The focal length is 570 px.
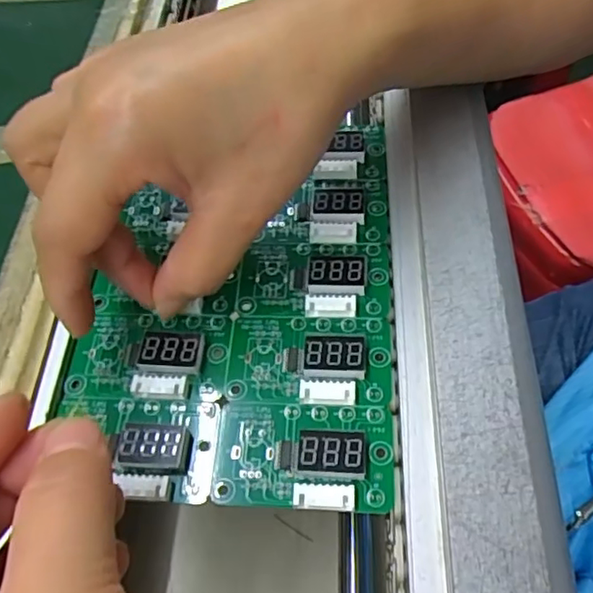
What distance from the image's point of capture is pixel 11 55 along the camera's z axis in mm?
328

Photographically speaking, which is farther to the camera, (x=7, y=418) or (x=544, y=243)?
(x=544, y=243)

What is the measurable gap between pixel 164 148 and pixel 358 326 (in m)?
0.103

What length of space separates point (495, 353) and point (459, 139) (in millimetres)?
109

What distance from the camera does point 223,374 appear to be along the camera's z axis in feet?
0.714

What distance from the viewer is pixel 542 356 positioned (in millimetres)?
373

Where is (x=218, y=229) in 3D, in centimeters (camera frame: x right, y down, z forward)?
(-2.6, -2.2, 18.7)

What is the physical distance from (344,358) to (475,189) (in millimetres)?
97

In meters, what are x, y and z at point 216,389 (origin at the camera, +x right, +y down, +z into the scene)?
(-0.030, 0.035, 0.214)

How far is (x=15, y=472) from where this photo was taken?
148 millimetres

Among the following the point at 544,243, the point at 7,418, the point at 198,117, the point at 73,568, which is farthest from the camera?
the point at 544,243

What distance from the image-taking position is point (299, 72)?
173mm

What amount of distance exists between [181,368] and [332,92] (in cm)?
11.2

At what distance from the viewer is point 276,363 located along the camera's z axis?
218 millimetres

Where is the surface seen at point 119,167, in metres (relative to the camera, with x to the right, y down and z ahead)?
(-0.051, -0.037, 0.163)

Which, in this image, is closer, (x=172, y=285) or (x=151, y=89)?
(x=151, y=89)

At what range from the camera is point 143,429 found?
7.87 inches

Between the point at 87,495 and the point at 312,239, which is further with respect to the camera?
the point at 312,239

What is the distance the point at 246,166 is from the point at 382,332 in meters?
0.086

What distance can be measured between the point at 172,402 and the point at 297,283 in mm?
69

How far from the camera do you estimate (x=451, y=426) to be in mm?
189

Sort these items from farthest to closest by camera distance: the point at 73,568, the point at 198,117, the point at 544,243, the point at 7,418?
1. the point at 544,243
2. the point at 198,117
3. the point at 7,418
4. the point at 73,568

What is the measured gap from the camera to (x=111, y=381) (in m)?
0.219
